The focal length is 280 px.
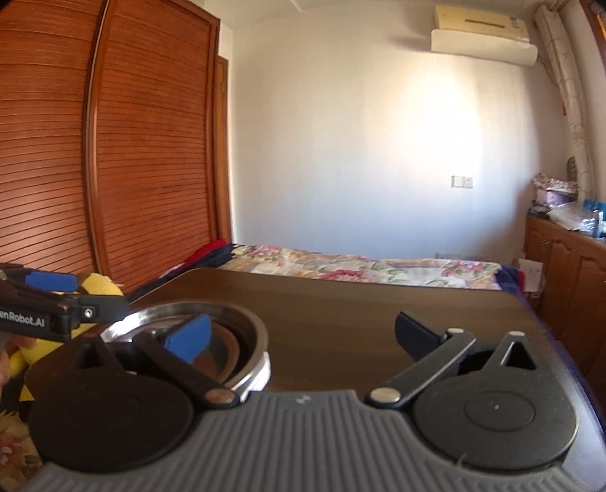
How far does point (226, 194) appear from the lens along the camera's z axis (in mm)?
2365

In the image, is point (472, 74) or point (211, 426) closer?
point (211, 426)

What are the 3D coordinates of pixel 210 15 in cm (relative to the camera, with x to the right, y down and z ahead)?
(-51.2, -126.1, 105.8)

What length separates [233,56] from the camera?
2.119 meters

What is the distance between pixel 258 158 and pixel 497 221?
2.015 meters

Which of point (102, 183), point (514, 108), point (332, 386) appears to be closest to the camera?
point (332, 386)

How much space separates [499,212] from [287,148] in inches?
69.55

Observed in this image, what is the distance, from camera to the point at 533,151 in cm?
153.0

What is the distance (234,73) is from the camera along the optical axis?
2159 millimetres

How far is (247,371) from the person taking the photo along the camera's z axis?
17.7 cm

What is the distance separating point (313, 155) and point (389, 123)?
2.127 feet

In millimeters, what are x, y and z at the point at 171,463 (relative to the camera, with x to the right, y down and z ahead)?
(-23, 38, 34)

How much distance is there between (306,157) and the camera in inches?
85.12

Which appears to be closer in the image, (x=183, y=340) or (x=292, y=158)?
(x=183, y=340)

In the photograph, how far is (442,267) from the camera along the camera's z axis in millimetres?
1275

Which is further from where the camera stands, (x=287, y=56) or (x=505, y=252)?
(x=287, y=56)

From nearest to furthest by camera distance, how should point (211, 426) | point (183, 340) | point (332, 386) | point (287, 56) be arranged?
point (211, 426)
point (183, 340)
point (332, 386)
point (287, 56)

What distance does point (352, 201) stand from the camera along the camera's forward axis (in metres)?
2.137

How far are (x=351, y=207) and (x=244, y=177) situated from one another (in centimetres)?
96.9

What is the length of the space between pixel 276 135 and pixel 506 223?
1976 mm

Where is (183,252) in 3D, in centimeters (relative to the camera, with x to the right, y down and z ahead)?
(-56.9, 1.6, 123.8)

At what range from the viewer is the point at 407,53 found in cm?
168.2

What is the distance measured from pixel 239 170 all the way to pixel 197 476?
99.06 inches
